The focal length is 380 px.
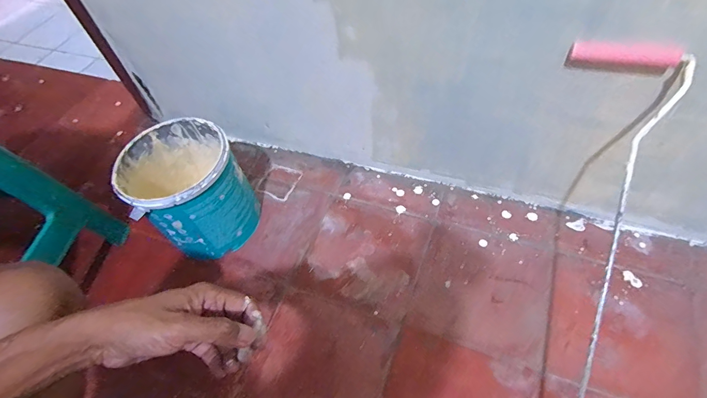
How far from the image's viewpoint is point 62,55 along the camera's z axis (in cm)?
128.7

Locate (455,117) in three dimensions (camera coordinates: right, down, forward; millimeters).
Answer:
(168, -134, 623)

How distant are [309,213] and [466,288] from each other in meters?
0.325

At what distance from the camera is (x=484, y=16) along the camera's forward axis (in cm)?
47.8

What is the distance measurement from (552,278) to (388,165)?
1.170 ft

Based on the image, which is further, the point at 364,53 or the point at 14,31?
the point at 14,31

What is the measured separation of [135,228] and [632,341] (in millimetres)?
902

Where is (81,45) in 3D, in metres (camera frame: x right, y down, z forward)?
(-0.914, -0.517, 1.269)

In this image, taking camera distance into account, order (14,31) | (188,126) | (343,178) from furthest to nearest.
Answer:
(14,31), (343,178), (188,126)

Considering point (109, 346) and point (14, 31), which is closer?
point (109, 346)

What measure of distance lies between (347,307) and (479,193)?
1.100 feet

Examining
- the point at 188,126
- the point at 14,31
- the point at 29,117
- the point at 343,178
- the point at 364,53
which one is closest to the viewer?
the point at 364,53

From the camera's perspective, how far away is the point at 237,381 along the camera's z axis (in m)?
0.581

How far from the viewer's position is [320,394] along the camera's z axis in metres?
0.563

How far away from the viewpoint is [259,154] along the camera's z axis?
0.863 metres

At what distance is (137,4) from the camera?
734 mm

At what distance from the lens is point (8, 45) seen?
136.9 centimetres

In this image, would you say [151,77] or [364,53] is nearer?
[364,53]

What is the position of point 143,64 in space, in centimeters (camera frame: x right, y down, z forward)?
(-46.8, -29.9, 84.1)

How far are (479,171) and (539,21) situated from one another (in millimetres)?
301

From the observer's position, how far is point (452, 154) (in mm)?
689

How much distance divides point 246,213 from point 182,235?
114 mm

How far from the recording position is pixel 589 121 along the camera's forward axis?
0.535 meters
